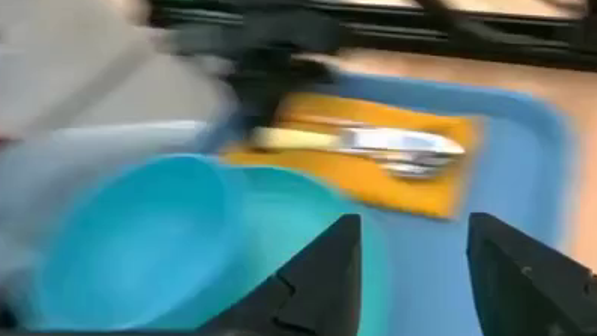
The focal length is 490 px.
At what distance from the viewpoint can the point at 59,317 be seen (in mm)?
340

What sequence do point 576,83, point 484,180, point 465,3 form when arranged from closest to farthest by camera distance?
point 484,180, point 576,83, point 465,3

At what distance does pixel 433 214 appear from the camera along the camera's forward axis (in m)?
0.39

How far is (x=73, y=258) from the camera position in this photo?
0.37 metres

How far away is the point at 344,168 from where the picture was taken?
44.5 centimetres

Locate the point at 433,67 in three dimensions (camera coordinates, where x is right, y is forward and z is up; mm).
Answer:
(153, 533, 115)

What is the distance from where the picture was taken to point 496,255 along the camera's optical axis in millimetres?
81

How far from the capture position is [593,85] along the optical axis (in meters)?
0.45

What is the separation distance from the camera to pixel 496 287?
0.08 metres

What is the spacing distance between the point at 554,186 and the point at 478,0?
1.122 ft

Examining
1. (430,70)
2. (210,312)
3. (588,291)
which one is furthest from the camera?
(430,70)

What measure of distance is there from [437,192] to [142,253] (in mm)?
238

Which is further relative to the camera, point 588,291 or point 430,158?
point 430,158

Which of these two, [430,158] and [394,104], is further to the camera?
[394,104]

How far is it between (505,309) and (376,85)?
0.44 metres

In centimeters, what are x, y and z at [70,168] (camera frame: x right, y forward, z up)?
(-36.5, 84.2, 0.1)

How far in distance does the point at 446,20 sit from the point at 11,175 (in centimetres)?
73.4

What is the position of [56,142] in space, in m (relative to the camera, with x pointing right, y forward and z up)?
(-0.411, 0.895, 0.046)

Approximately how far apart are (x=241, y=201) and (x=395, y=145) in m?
0.16

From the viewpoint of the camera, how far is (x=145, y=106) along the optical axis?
2.06 metres

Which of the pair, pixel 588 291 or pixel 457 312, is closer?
pixel 588 291

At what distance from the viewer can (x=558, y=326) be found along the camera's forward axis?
0.201ft
